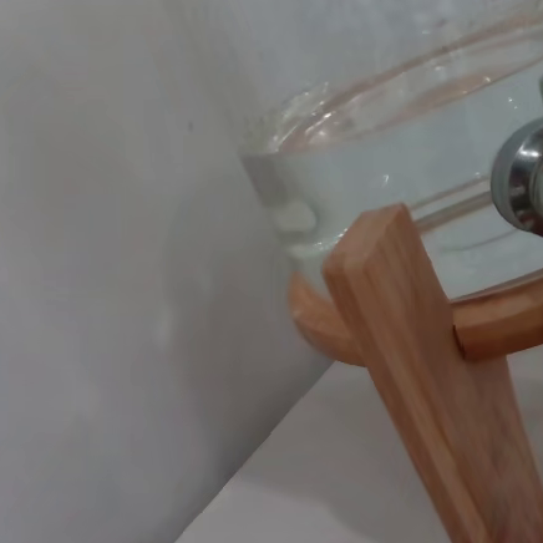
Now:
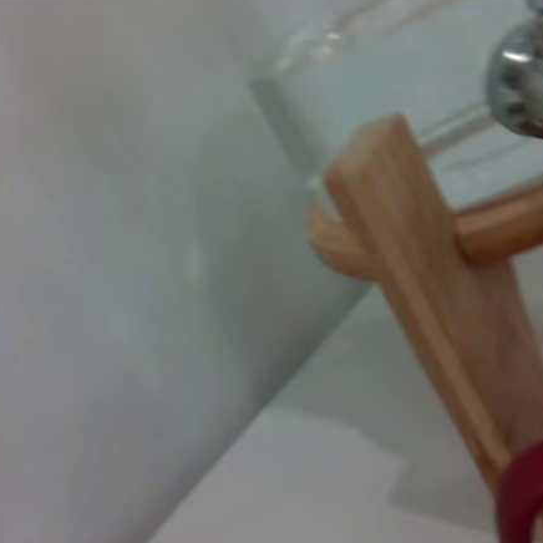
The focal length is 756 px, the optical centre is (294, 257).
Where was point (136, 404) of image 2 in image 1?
[95, 475]
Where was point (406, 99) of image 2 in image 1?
[406, 185]
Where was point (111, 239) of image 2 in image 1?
[79, 299]
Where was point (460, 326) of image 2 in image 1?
[456, 426]
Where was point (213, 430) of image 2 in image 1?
[175, 502]
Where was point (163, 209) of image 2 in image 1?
[135, 268]
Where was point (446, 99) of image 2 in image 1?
[447, 188]
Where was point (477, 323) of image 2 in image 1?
[472, 421]
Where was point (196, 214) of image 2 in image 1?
[168, 274]
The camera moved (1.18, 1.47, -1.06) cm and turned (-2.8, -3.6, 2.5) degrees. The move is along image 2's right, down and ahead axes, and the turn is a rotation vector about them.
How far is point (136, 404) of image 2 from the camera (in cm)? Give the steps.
In image 1: (95, 475)
Lens distortion: small
With the camera's turn undone = (95, 475) rotated by (2.8, 3.6, -2.5) degrees = (156, 440)
Shift in y = 440 - 404 = 36 px
Pixels from centre = 440 - 257 = 183 px
Depth = (focal length · move down - pixels from centre · move ahead) / shift = (756 · 1.47 - 183 · (-1.06)) / 36 = (1111.32 - (-193.98)) / 36 = 1305.3 / 36 = 36.3 cm
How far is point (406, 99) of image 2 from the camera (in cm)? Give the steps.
In image 1: (406, 185)
Lens distortion: small
With the camera's turn undone = (406, 185) rotated by (2.8, 3.6, -2.5) degrees = (452, 141)
Shift in x = 452 - 406 = 46 px
Pixels from centre = 452 - 294 = 158 px
Depth = (focal length · move right - pixels from centre · move ahead) / shift = (756 · 1.18 - 158 · (-1.06)) / 46 = (892.08 - (-167.48)) / 46 = 1059.56 / 46 = 23.0 cm
